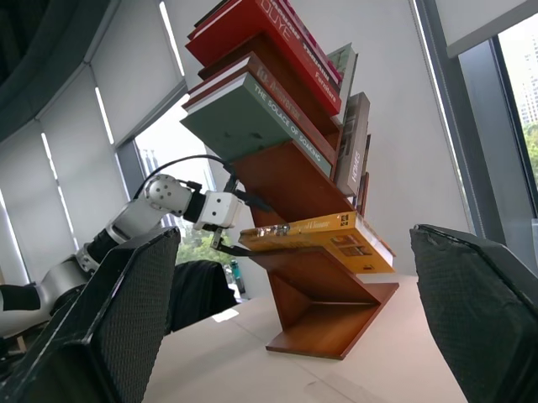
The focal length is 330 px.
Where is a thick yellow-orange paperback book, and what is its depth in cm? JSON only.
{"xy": [324, 236], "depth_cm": 47.9}
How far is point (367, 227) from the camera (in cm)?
47.0
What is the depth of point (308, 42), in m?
0.60
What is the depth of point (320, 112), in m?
0.61
